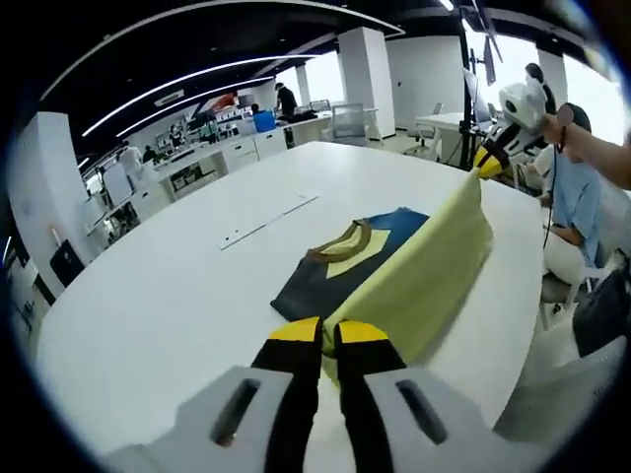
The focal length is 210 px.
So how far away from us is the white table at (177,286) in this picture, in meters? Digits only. 0.351
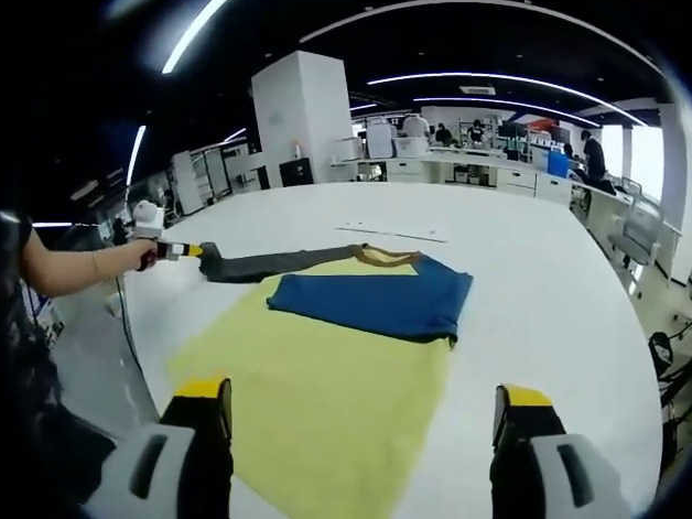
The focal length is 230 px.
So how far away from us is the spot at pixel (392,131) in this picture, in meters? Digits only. 2.245
